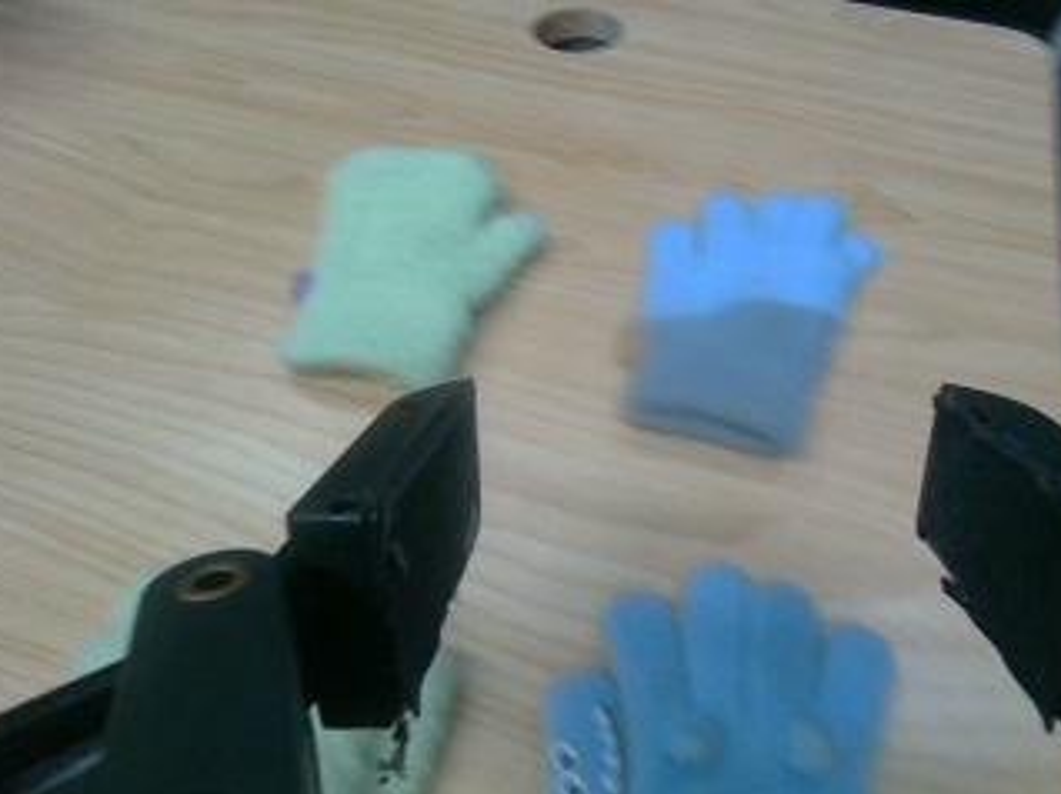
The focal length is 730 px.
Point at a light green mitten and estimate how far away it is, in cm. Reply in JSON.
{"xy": [422, 245], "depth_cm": 26.2}
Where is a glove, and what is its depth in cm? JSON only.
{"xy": [732, 715], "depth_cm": 17.9}
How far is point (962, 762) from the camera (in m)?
0.18
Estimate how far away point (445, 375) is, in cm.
24.1
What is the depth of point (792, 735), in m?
0.18
